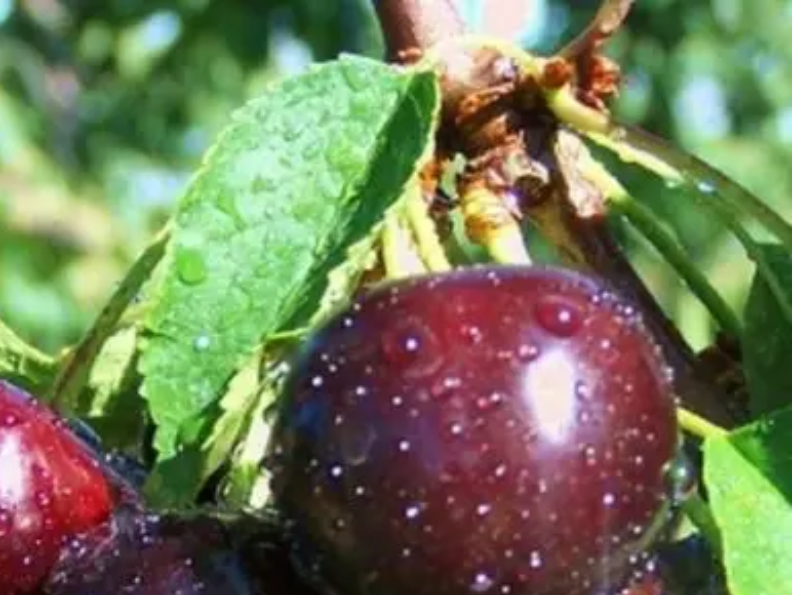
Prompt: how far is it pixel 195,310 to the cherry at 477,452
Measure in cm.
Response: 2.5 centimetres

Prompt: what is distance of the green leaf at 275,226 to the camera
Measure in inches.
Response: 8.8 inches

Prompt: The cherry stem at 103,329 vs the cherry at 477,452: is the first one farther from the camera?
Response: yes

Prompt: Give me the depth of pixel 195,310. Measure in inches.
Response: 8.6 inches

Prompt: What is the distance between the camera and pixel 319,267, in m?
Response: 0.219 metres

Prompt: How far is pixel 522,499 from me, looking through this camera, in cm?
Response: 20.2 centimetres

